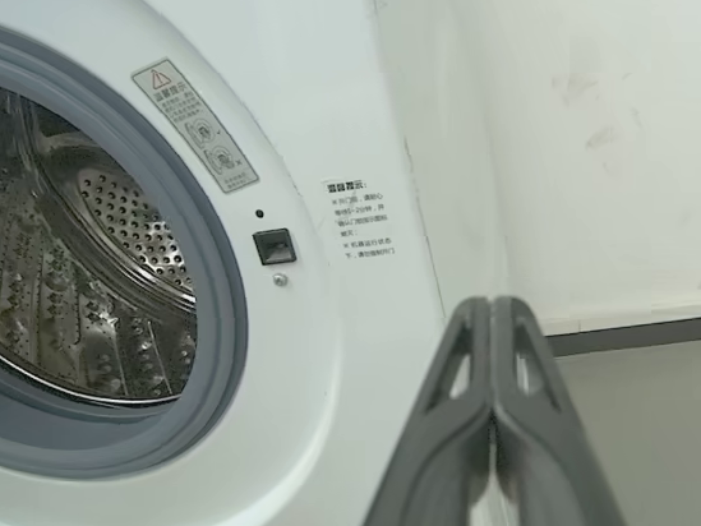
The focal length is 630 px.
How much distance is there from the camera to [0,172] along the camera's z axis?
0.818 meters

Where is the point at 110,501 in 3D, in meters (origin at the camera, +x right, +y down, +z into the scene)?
(-0.186, 0.188, 0.537)

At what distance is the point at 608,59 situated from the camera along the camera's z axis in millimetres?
833

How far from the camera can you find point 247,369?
1.471 feet

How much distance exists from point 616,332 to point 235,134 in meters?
0.810

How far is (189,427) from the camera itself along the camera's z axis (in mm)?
477

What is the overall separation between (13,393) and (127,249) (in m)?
0.338

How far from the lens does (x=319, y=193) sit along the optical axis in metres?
0.357

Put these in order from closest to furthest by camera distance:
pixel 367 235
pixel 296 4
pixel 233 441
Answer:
pixel 296 4, pixel 367 235, pixel 233 441

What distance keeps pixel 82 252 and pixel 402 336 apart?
0.618 m

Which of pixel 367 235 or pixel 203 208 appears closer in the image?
pixel 367 235

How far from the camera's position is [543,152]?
2.993 ft

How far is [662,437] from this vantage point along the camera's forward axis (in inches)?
30.87

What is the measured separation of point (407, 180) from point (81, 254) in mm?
644

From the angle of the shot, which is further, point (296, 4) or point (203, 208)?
point (203, 208)

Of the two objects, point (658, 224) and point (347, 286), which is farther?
point (658, 224)

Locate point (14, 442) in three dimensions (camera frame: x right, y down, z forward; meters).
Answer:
(-0.252, 0.138, 0.535)

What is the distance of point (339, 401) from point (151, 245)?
548mm

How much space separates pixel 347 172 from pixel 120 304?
2.003 ft

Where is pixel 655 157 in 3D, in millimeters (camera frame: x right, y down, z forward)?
(442, -157, 864)

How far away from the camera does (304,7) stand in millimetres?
320

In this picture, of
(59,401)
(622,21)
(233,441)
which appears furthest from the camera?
(622,21)

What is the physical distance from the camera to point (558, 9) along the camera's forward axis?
2.717 ft
